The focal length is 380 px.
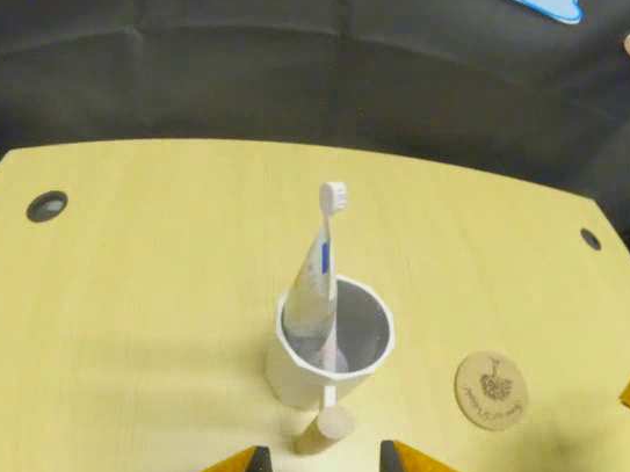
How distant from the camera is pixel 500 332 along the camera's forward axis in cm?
38.2

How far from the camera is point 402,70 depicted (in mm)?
544

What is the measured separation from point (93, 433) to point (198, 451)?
0.092 metres

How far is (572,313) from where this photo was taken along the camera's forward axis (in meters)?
0.429

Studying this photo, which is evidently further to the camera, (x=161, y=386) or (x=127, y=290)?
(x=127, y=290)

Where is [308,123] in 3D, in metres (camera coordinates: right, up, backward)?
(-0.012, 0.219, -0.608)

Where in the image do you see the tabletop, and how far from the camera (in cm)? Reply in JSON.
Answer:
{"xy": [99, 354], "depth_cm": 27.5}

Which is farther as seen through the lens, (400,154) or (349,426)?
(400,154)

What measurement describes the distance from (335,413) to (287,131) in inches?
21.06

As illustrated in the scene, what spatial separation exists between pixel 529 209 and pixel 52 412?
29.92 inches

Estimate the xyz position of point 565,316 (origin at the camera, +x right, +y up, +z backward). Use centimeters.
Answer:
(35.2, -11.2, -42.3)

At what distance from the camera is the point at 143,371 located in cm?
27.4

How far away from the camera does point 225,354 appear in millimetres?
304

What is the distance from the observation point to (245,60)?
515 mm

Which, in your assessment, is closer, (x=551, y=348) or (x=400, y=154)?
(x=551, y=348)

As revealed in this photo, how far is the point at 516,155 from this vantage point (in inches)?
26.00

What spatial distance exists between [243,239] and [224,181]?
11.9cm

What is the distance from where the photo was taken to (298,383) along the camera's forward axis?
0.229m
